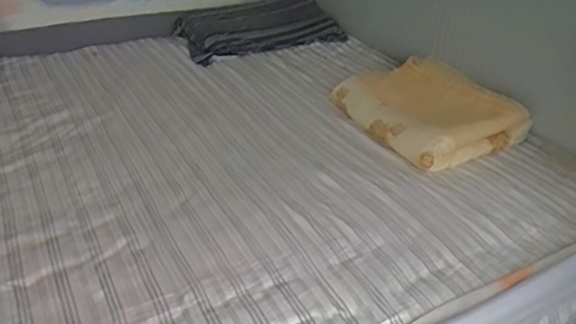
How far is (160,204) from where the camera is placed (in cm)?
129.4

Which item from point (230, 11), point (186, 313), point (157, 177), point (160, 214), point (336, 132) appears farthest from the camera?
point (230, 11)

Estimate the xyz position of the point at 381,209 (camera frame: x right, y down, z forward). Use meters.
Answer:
(0.224, 0.113, 1.278)

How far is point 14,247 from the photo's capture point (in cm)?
114.7

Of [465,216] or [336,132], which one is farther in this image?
[336,132]

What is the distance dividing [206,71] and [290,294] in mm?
1207

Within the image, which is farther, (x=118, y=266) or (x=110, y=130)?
(x=110, y=130)

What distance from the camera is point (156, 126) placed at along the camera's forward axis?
5.244 ft

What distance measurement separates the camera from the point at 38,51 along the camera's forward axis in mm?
2012

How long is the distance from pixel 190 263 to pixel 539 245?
75.8 cm

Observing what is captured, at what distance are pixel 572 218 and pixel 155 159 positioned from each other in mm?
1052

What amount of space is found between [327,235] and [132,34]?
142.7cm

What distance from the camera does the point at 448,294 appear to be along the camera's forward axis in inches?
41.60

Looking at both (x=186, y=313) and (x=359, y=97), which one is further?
(x=359, y=97)

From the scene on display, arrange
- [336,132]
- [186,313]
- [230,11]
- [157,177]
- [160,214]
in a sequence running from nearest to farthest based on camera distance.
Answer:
[186,313]
[160,214]
[157,177]
[336,132]
[230,11]

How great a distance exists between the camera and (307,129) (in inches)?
61.02

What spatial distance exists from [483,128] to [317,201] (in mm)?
512

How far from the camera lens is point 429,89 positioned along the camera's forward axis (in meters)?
1.57

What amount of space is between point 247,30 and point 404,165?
1020mm

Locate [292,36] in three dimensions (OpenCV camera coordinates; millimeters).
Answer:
(18, -512, 2187)

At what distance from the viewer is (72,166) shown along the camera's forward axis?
142.7 centimetres

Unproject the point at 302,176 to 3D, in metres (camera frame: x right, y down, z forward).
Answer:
(0.038, 0.038, 1.365)

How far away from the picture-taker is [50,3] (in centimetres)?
204.5
